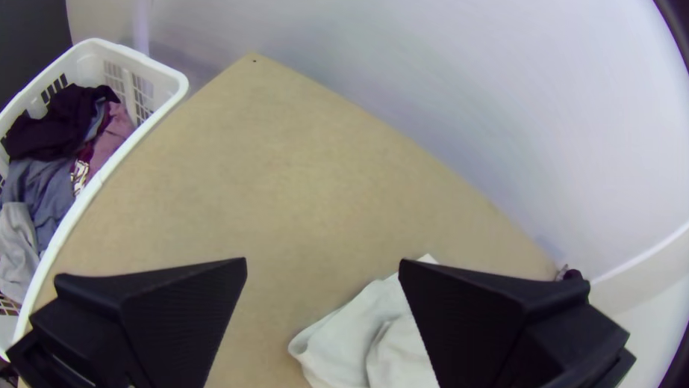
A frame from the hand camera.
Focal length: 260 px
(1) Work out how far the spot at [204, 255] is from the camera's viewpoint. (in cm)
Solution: 23.9
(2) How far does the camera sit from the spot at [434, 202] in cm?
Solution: 42.8
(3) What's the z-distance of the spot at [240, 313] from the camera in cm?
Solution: 22.8
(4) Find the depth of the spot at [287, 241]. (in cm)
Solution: 28.8
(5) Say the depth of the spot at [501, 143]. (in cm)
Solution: 49.6
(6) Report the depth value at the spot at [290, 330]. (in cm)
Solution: 24.2
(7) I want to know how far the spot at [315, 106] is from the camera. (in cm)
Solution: 41.2
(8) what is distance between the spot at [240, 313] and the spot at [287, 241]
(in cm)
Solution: 9.8
